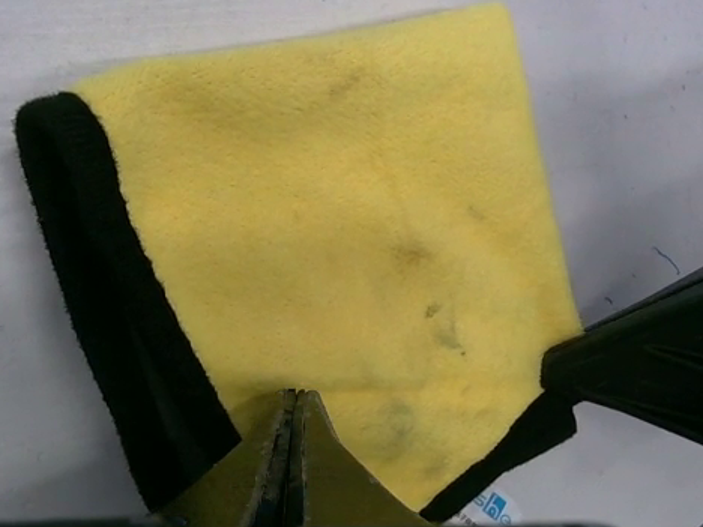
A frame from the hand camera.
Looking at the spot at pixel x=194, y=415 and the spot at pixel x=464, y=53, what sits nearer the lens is the spot at pixel x=194, y=415.
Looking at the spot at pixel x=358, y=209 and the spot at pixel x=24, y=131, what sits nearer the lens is the spot at pixel x=24, y=131.
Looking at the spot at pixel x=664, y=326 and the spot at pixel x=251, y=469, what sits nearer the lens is the spot at pixel x=251, y=469.
